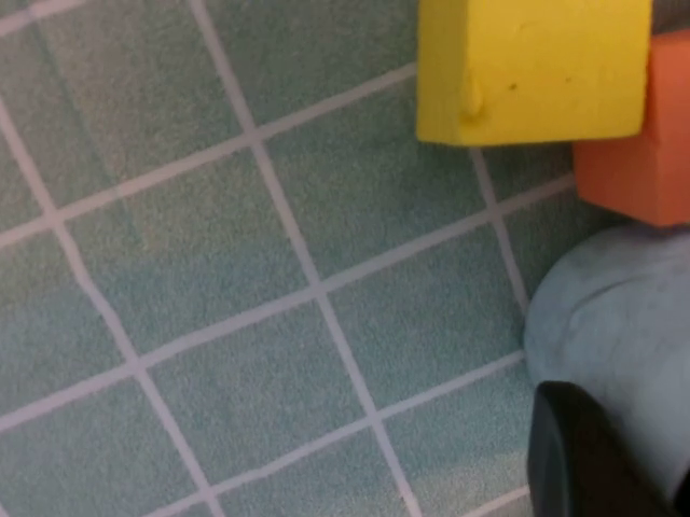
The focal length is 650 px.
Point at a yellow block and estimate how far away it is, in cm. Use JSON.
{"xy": [515, 70], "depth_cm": 12.5}
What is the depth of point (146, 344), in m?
0.163
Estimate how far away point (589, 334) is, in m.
0.134
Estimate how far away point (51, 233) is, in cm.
15.4
